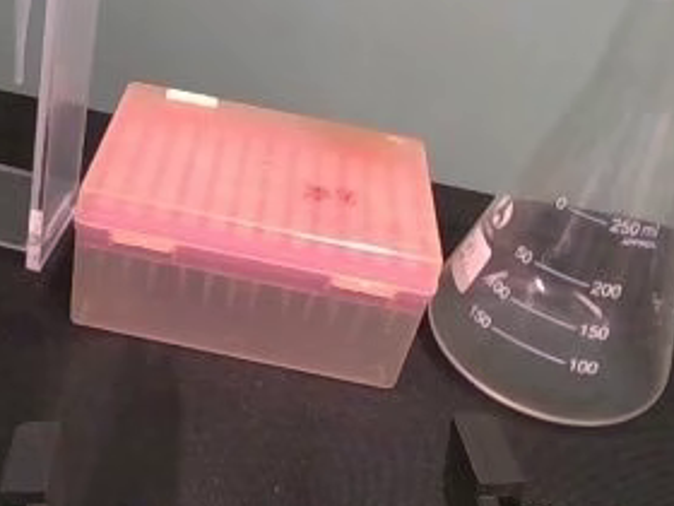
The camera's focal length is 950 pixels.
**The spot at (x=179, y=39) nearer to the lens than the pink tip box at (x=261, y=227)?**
No.

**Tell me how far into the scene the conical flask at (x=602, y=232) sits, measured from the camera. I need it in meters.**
0.309 meters.

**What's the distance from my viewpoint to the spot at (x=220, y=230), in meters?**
0.296 meters.

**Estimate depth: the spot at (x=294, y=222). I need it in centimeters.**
30.4 centimeters.

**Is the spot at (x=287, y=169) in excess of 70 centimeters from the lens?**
No.

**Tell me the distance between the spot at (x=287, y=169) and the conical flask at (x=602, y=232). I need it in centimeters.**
10.2 centimeters.

